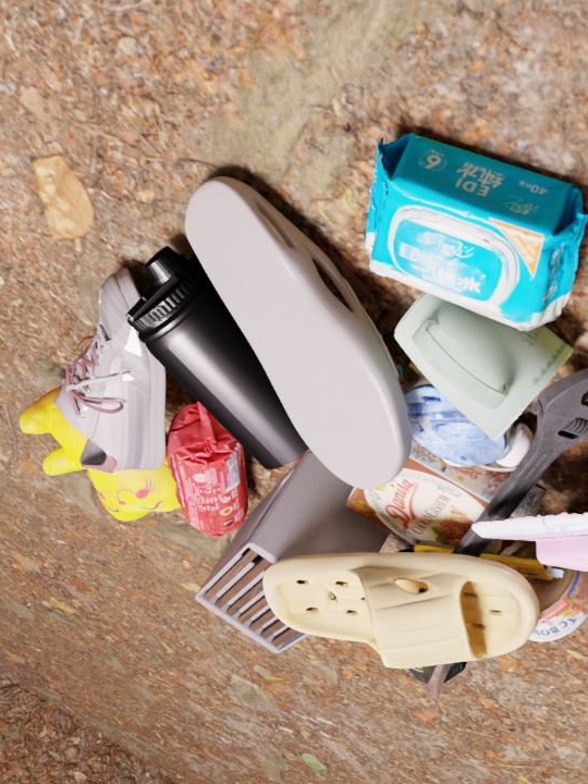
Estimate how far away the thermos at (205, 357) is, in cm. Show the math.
Edge pixels: (149, 260), (280, 467)
Physical size across the line of sight ≈ 20.9 cm
Size in the image = sqrt((280 - 149)^2 + (467 - 260)^2) = 245 px
Focal length ≈ 1000 px
Depth = focal length * physical size / size in the image = 1000 * 20.9 / 245 = 85.3 cm
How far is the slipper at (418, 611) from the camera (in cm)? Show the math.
Edge pixels: (268, 606), (538, 606)
Physical size across the line of sight ≈ 23.4 cm
Size in the image = 538 - 268 = 270 px
Depth = focal length * physical size / size in the image = 1000 * 23.4 / 270 = 86.7 cm
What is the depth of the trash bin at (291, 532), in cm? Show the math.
Edge pixels: (352, 488), (231, 624)
Physical size across the line of sight ≈ 19.4 cm
Size in the image = sqrt((352 - 231)^2 + (624 - 488)^2) = 182 px
Depth = focal length * physical size / size in the image = 1000 * 19.4 / 182 = 106.6 cm
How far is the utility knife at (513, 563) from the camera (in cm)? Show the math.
Edge pixels: (412, 550), (564, 573)
Physical size across the line of sight ≈ 13.8 cm
Size in the image = sqrt((564 - 412)^2 + (573 - 550)^2) = 154 px
Depth = focal length * physical size / size in the image = 1000 * 13.8 / 154 = 89.6 cm
